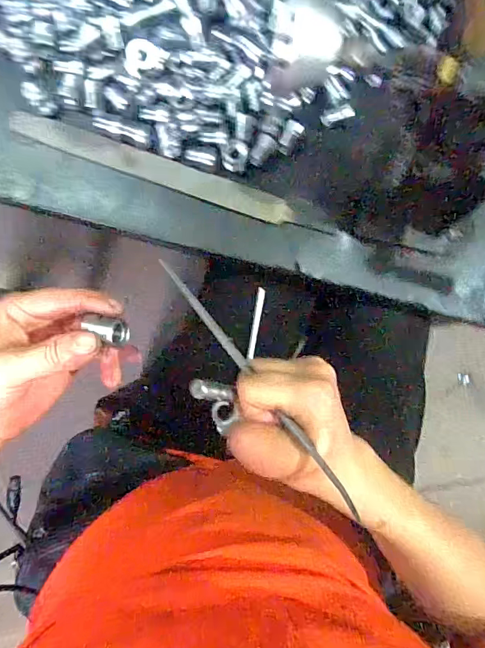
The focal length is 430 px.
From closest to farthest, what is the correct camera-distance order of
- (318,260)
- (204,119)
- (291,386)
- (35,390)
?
(291,386)
(35,390)
(204,119)
(318,260)

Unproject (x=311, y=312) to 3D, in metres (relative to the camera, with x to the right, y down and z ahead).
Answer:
(0.069, -0.011, 0.423)

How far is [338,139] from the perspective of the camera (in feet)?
1.26

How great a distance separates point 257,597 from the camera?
26.7 cm

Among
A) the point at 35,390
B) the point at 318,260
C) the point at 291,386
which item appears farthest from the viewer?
the point at 318,260

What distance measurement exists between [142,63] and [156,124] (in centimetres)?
5.2

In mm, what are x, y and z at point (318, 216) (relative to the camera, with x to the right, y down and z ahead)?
(70, -100, 395)

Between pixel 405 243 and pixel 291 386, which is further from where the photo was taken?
pixel 405 243

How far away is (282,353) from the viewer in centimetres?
42.9

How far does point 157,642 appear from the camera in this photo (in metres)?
0.23

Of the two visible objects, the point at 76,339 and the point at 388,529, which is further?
the point at 388,529

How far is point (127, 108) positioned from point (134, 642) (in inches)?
15.27

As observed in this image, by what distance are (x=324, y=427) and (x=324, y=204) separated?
22.8 centimetres

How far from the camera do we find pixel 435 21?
39.9 centimetres

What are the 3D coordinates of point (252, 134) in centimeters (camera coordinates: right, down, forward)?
(0.9, -16.5, 37.2)

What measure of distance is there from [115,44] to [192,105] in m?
0.08

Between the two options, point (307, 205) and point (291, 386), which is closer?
point (291, 386)

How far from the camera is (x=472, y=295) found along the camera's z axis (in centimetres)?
39.7

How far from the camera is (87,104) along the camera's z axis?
373mm

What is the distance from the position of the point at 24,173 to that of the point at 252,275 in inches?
8.90

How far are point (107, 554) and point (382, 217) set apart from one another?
14.55 inches

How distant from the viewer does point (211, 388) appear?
24.4cm

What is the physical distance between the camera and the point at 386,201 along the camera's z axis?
1.295 feet
